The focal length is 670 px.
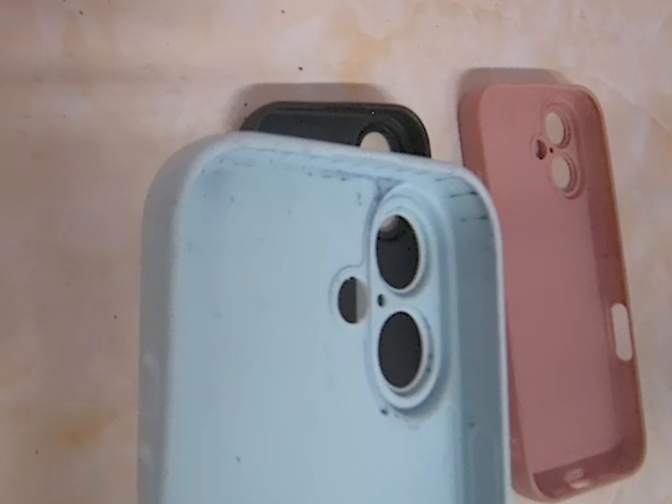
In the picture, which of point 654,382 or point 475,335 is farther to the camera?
point 654,382

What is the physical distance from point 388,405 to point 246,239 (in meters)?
0.04

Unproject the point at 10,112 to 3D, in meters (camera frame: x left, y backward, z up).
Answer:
(0.089, -0.168, 0.036)

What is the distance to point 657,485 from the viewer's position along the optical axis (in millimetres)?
345

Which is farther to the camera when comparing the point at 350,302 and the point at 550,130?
the point at 550,130

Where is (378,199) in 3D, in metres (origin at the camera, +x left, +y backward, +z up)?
(-0.006, -0.130, 0.009)

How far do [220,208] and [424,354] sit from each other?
0.05 metres

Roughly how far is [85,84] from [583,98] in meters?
0.22

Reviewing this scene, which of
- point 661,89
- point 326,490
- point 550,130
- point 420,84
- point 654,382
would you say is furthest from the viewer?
point 661,89

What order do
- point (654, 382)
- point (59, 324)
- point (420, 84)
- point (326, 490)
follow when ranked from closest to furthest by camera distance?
point (326, 490), point (59, 324), point (420, 84), point (654, 382)

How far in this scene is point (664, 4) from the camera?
1.302 ft

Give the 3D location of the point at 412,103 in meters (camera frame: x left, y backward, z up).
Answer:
(-0.025, -0.272, 0.053)

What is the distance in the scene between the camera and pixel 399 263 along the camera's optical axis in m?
0.14

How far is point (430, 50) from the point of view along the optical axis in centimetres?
28.1

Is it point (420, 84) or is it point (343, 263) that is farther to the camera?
point (420, 84)

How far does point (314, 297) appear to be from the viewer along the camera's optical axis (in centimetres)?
11.9

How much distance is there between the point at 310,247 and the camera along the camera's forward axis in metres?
0.12

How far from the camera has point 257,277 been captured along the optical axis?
111mm

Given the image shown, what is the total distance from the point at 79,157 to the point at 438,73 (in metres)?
0.15

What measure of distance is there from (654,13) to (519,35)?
0.349 ft

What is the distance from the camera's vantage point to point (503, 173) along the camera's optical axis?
0.971 feet

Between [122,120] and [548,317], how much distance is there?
192 mm

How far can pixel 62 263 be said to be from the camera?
0.17 m
